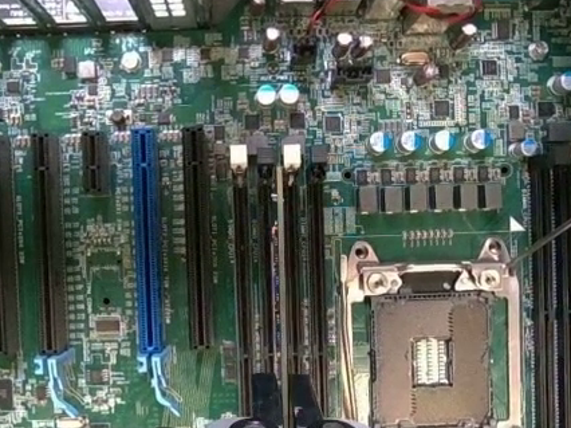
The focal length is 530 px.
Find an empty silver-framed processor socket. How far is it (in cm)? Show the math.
Pixel: (432, 356)
Edge pixels: (373, 350), (524, 347)
Span in pixels = √((524 - 373)² + (350 - 347)²) = 151 px
Real span ≈ 6.4 cm
Distance = focal length × real span / span in pixels = 530 × 6.4 / 151 = 22.5 cm
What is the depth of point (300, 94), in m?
0.22
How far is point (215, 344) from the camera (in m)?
0.22
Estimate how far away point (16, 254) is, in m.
0.22
